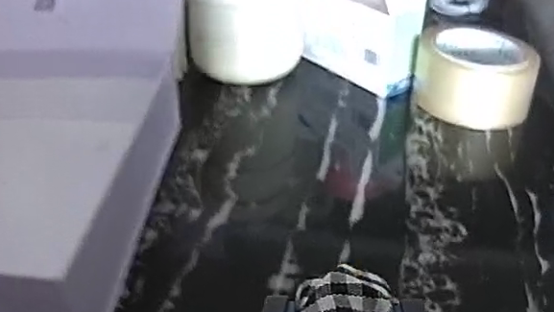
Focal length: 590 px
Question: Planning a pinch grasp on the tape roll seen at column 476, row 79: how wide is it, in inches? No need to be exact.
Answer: about 4 inches

